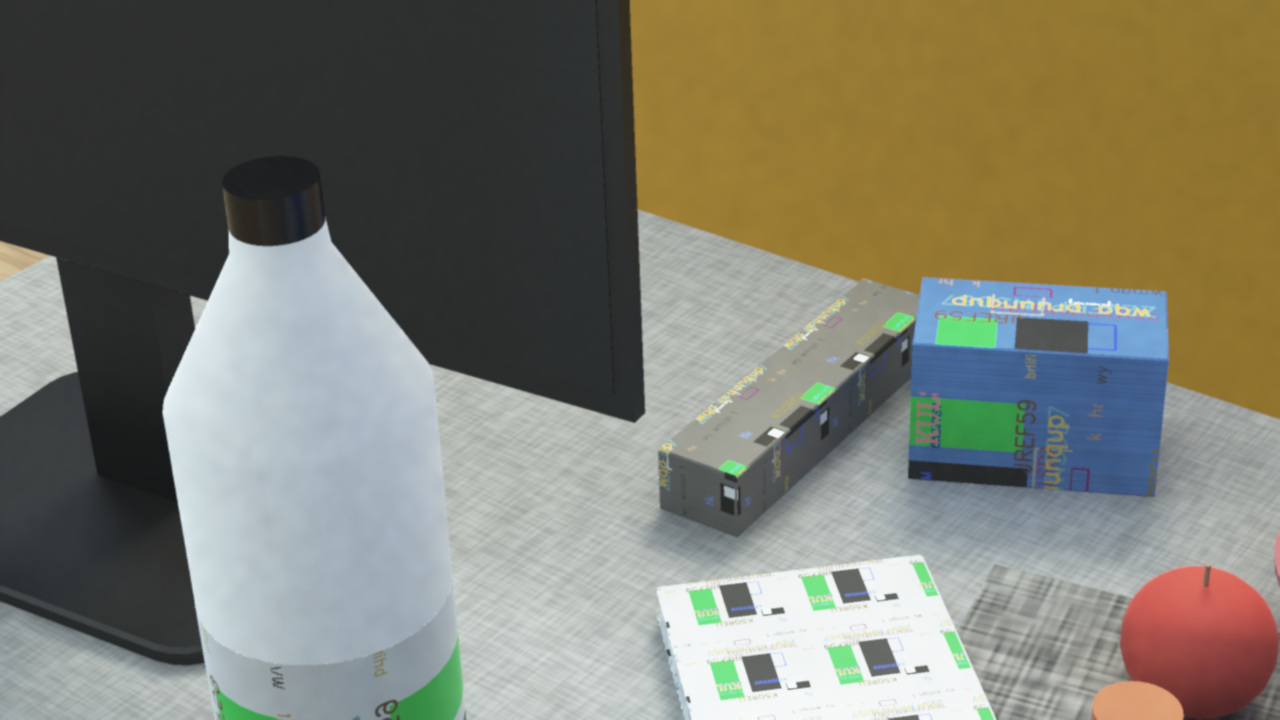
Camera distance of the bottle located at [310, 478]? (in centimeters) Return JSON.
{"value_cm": 70.6}
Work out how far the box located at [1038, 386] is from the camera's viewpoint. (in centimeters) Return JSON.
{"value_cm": 105.4}
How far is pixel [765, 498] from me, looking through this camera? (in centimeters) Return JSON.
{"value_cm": 107.0}
